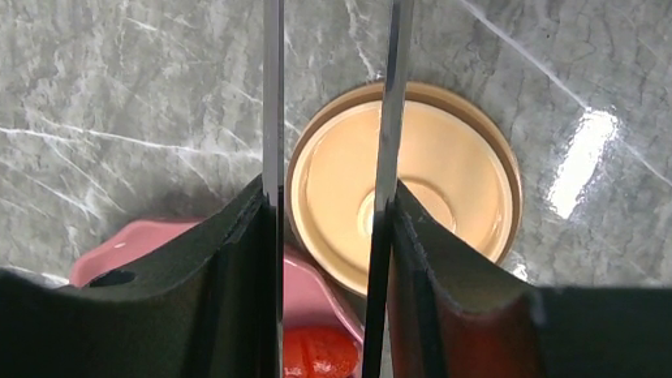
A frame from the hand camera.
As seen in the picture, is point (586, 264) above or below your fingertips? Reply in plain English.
In the picture, point (586, 264) is below the fingertips.

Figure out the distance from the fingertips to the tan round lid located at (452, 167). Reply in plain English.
Measured at the fingertips, my distance to the tan round lid located at (452, 167) is 9.9 centimetres.

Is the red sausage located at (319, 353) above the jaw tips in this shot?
No.

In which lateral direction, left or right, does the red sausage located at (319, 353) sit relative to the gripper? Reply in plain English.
The red sausage located at (319, 353) lies to the gripper's left.

